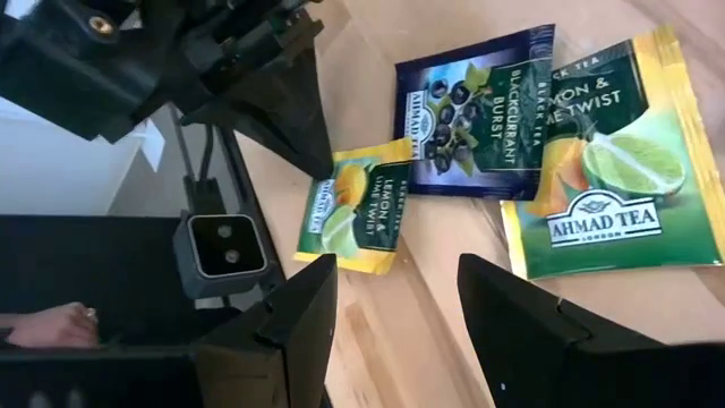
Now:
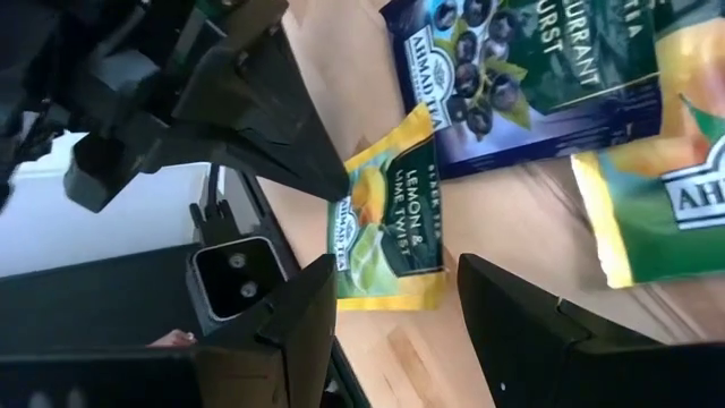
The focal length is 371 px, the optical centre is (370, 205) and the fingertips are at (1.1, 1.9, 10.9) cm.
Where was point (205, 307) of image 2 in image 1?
[194, 264]
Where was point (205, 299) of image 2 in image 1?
[196, 258]
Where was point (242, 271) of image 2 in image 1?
[228, 241]
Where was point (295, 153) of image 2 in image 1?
[303, 137]
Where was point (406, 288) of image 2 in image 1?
[364, 257]
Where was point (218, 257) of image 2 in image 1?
[208, 225]
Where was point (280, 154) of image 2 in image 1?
[291, 135]
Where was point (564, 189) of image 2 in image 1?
[493, 218]
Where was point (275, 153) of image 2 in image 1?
[288, 134]
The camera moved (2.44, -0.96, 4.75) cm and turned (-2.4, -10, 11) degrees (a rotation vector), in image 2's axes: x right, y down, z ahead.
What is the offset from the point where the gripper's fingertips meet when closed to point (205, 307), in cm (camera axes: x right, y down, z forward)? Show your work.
Same point in image 1: (194, 264)
Lens distortion: small
With the camera's turn undone = (194, 264) rotated by (2.4, 10, -11) degrees = (280, 269)
Shift in x = 280 - 205 = 75 px
Pixels from centre = 280 - 370 = -90 px
Depth = (focal length * move right - pixels from centre * move ahead) / shift = (371 * 2.44 - (-90) * 4.75) / 75 = (905.24 - (-427.5)) / 75 = 1332.74 / 75 = 17.8 cm
Right of the camera = (x - centre x) * depth / focal length = (205 - 370) * 17.8 / 371 = -7.9 cm
Down from the camera = (y - centre y) * depth / focal length = (307 - 205) * 17.8 / 371 = 4.9 cm
From the fingertips = (right, down, depth) - fingertips = (-7.9, 4.9, 17.8) - (1.1, 1.9, 10.9) = (-9.0, 3.0, 6.9) cm
Is that point where the fingertips would close? no
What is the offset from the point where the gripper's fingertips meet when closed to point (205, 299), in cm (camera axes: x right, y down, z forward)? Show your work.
Same point in image 1: (196, 258)
Lens distortion: small
With the camera's turn undone = (196, 258) rotated by (2.4, 10, -11) degrees = (281, 264)
Shift in x = 281 - 205 = 76 px
Pixels from centre = 281 - 370 = -89 px
Depth = (focal length * move right - pixels from centre * move ahead) / shift = (371 * 2.44 - (-89) * 4.75) / 76 = (905.24 - (-422.75)) / 76 = 1327.99 / 76 = 17.5 cm
Right of the camera = (x - centre x) * depth / focal length = (205 - 370) * 17.5 / 371 = -7.8 cm
Down from the camera = (y - centre y) * depth / focal length = (299 - 205) * 17.5 / 371 = 4.4 cm
From the fingertips = (right, down, depth) - fingertips = (-7.8, 4.4, 17.5) - (1.1, 1.9, 10.9) = (-8.9, 2.5, 6.6) cm
Is that point where the fingertips would close? no
